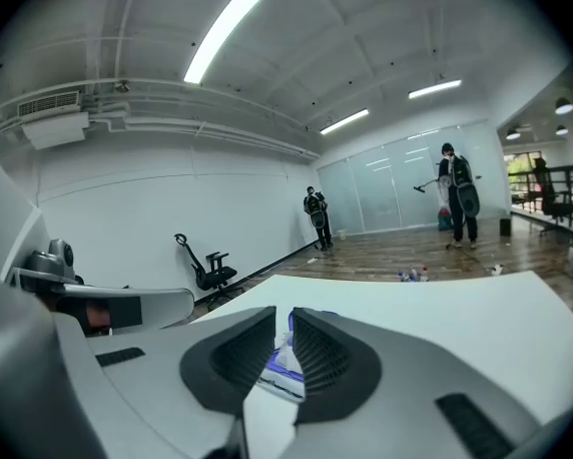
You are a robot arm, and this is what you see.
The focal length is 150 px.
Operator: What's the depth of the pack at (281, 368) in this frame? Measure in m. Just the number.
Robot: 0.16
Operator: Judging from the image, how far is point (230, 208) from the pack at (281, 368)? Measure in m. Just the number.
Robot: 2.75
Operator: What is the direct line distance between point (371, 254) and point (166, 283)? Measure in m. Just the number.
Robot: 3.30
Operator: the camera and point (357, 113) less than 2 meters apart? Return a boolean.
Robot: False
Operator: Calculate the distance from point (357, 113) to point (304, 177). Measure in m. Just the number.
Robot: 2.29
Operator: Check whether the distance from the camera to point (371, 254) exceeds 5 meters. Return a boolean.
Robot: False
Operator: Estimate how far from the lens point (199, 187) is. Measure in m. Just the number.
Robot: 2.29
